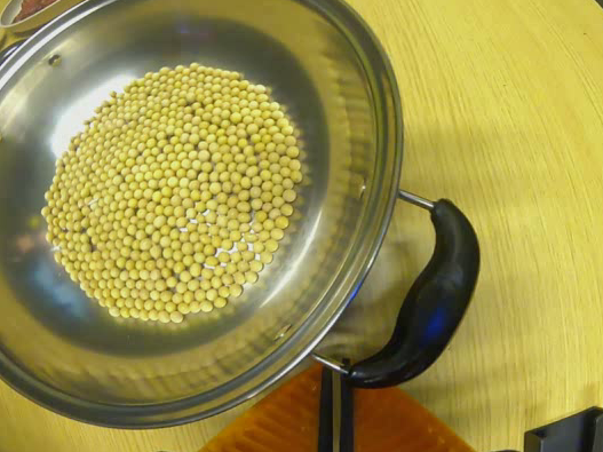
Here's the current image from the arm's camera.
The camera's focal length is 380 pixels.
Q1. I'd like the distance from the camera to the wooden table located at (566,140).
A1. I'd estimate 190 mm.

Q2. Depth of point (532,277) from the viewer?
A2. I'd say 171 mm.

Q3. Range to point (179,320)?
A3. Close to 176 mm.

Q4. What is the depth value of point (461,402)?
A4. About 159 mm from the camera.

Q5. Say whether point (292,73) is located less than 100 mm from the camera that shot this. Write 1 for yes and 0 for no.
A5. 0

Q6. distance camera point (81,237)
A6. The camera is 200 mm from point (81,237).

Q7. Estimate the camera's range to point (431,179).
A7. It's roughly 194 mm from the lens.

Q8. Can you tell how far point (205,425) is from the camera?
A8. The camera is 169 mm from point (205,425).

